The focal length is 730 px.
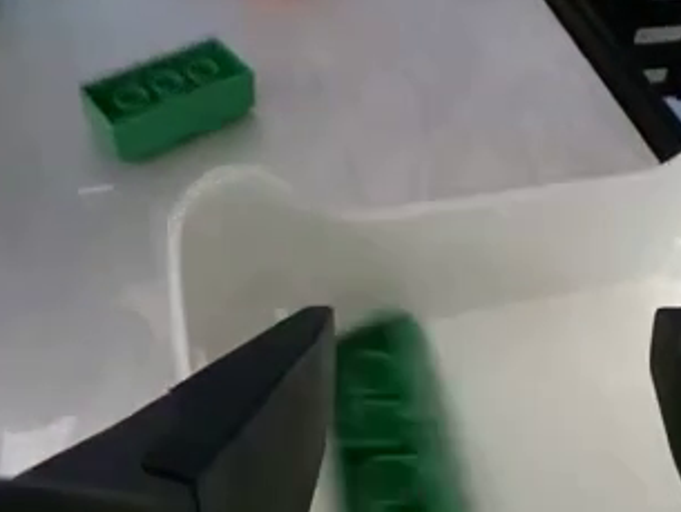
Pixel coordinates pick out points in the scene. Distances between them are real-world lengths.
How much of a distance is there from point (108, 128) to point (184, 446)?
248 millimetres

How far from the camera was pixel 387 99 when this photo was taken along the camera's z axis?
34.1 cm

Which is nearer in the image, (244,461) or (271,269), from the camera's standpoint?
(244,461)

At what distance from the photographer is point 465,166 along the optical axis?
0.312m

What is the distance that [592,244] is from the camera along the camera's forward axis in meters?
0.244

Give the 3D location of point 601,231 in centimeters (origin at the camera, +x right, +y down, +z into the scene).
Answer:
(9.0, -0.8, 24.0)

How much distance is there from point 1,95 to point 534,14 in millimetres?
277

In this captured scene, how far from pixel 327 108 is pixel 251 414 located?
27.5cm

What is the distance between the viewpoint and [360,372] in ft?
0.706

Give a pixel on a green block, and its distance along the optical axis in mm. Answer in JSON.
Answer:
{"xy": [396, 434], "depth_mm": 202}

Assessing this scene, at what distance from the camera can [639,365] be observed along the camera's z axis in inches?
9.57

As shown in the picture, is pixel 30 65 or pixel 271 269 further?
pixel 30 65

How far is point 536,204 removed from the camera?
22.3 cm

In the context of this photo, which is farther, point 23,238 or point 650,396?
point 23,238

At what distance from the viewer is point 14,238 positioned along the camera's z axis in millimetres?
281

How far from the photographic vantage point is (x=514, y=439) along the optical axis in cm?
22.6

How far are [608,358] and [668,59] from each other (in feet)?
1.502

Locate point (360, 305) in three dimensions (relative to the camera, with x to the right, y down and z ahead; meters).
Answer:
(0.007, 0.016, 0.239)
